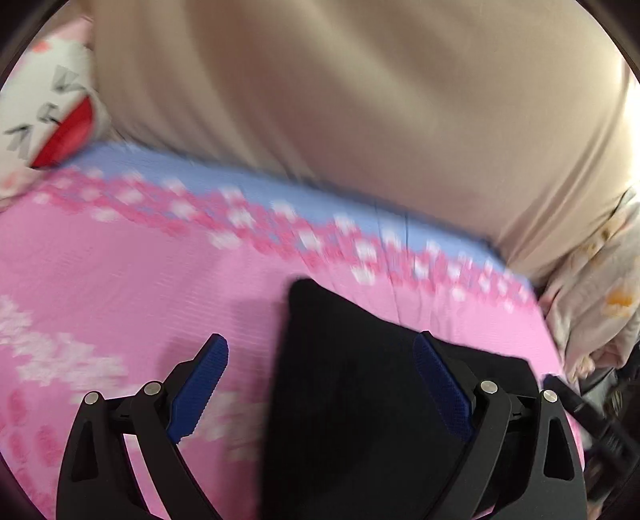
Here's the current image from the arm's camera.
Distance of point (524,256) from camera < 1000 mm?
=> Yep
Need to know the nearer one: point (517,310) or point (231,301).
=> Point (231,301)
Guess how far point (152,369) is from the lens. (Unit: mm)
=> Approximately 150 mm
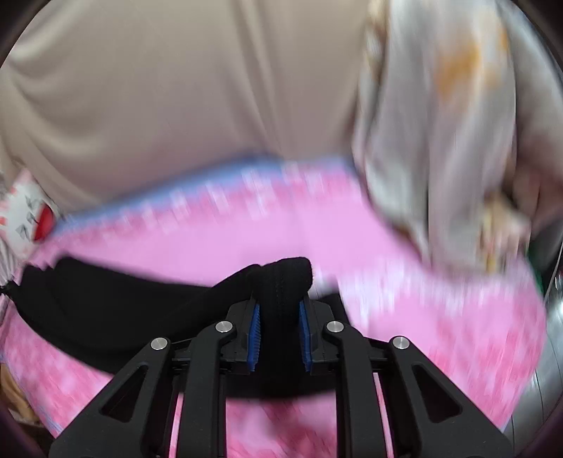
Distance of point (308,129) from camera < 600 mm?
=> Yep
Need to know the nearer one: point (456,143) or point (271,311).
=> Point (271,311)
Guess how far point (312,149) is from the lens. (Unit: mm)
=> Approximately 447 mm
